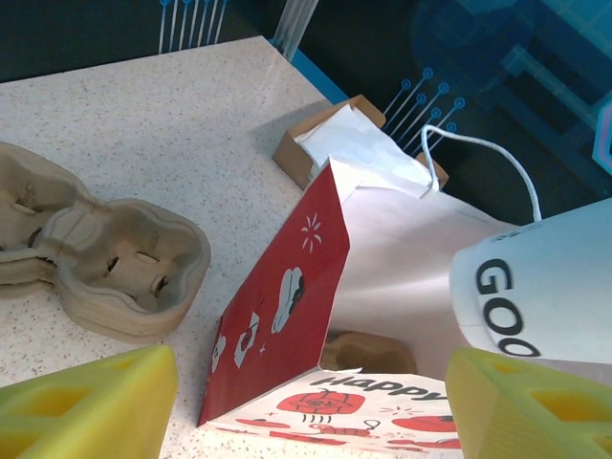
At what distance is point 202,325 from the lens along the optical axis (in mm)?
382

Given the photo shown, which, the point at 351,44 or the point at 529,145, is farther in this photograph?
the point at 351,44

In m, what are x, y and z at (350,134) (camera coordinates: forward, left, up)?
(0.601, -0.072, 0.153)

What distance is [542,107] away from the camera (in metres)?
0.54

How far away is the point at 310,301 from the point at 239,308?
0.15m

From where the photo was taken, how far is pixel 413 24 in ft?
1.98

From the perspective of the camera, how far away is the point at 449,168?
2.212 ft

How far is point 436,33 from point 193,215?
1.551 ft

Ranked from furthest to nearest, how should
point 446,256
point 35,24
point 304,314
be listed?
1. point 35,24
2. point 446,256
3. point 304,314

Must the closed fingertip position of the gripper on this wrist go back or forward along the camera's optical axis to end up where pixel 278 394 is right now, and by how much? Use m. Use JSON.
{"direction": "forward", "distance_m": 0.086}

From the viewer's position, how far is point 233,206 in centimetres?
47.7

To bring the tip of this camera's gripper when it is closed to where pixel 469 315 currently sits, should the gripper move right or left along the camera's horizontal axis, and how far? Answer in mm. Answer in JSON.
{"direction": "right", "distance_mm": 84}

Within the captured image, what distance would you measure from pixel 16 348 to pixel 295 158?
1.206 ft

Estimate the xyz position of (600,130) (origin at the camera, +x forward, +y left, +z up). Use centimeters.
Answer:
(51.0, -40.8, 13.6)

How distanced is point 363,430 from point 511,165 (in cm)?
51.9

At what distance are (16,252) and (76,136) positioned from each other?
22.9 centimetres

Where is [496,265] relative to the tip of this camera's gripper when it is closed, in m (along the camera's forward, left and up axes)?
(0.088, -0.092, 0.016)

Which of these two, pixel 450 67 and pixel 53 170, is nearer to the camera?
pixel 53 170

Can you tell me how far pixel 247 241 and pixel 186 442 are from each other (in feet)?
0.72

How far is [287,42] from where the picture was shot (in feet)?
2.43

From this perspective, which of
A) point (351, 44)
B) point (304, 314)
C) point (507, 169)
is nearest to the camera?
point (304, 314)

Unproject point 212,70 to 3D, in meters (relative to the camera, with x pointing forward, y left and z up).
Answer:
(0.602, 0.152, 0.258)

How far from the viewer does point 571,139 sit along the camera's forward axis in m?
0.54

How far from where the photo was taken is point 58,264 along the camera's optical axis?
27.0 centimetres

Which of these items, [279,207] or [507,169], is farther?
[507,169]

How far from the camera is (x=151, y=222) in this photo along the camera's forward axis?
1.067 feet

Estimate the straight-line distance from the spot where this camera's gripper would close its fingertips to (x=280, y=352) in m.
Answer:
0.09
